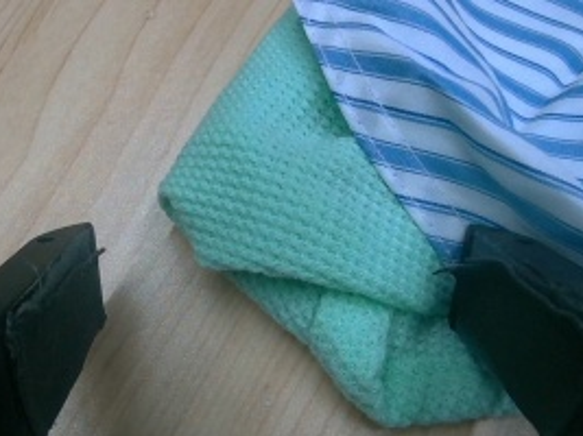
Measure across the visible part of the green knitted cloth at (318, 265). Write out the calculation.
Actual size ≈ 7.3 cm
Edges: (221, 97), (411, 423)
Size in pixels = √((411 − 221)² + (423 − 97)²) = 377 px
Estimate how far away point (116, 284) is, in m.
0.105
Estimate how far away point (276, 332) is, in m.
0.101
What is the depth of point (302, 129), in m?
0.089
